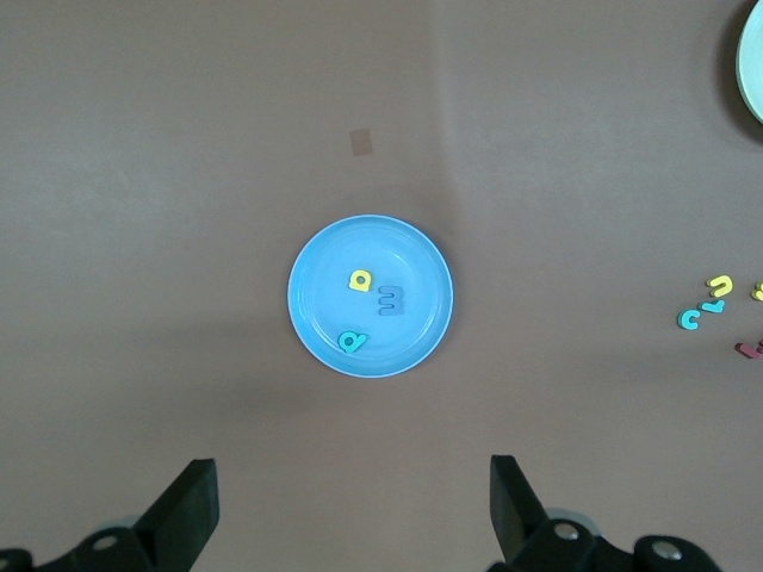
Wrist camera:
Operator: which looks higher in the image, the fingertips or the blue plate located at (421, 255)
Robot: the blue plate located at (421, 255)
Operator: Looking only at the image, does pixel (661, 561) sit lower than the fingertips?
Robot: yes
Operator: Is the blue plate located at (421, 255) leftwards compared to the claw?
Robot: no
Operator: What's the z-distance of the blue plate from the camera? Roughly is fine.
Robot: 0.56 m
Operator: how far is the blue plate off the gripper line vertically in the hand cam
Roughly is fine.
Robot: 0.07 m up
